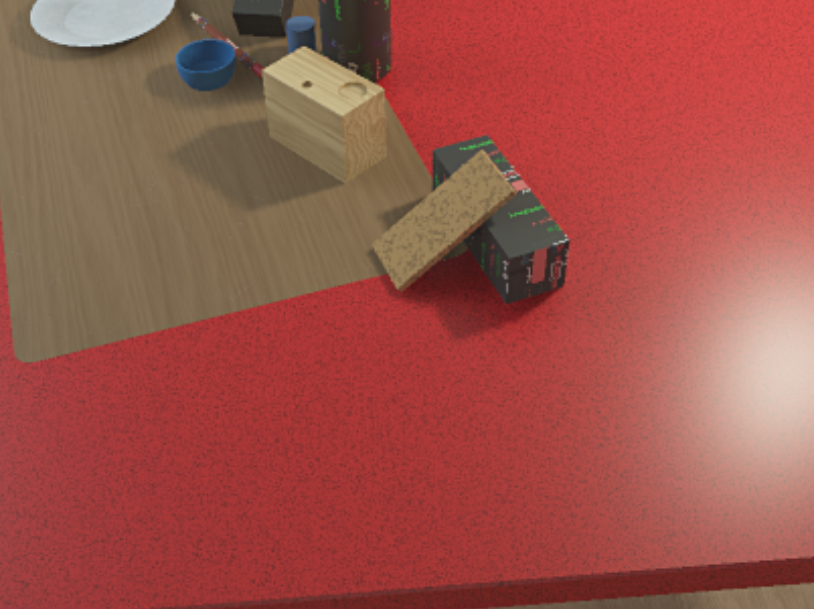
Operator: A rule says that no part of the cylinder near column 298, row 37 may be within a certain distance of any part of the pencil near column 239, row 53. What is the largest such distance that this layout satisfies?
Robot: 35 mm.
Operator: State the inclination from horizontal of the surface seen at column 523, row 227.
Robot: 0 deg.
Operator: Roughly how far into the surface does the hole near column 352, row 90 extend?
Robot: 4 mm.
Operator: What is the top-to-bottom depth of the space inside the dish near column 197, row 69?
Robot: 21 mm.
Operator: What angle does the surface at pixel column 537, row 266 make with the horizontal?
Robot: 90 deg.
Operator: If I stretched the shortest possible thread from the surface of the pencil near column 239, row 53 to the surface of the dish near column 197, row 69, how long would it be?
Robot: 10 mm.
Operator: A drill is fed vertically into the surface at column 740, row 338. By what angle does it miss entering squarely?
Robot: 0 deg.
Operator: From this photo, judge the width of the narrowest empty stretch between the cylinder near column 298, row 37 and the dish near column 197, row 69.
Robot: 55 mm.
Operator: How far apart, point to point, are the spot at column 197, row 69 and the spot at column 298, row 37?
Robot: 103 mm.
